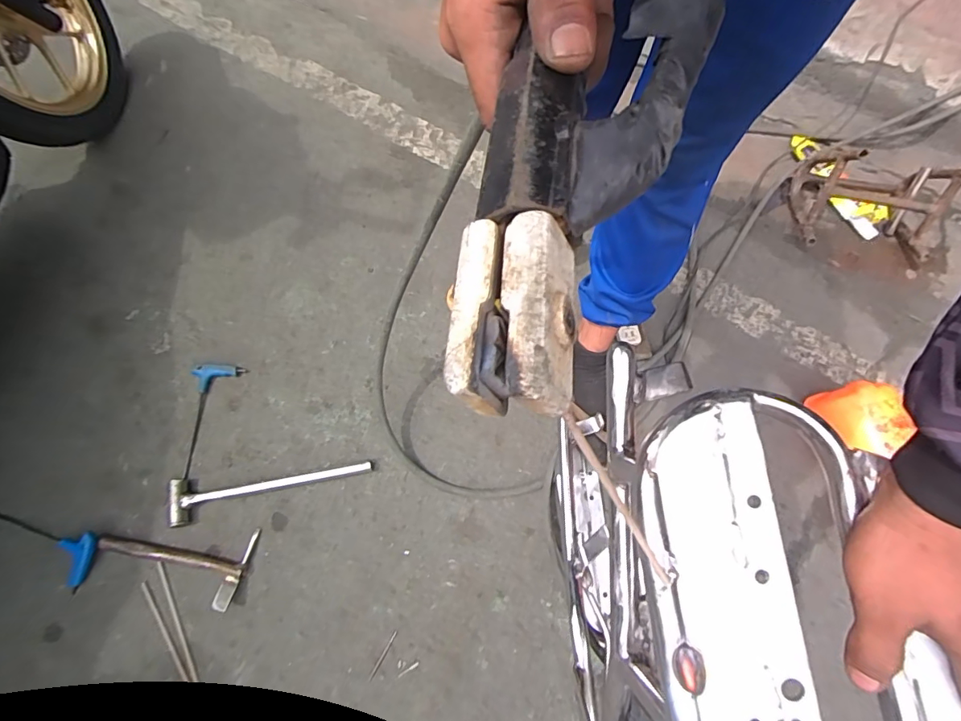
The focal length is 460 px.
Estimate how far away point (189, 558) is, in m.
0.70
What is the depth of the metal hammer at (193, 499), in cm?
75.9
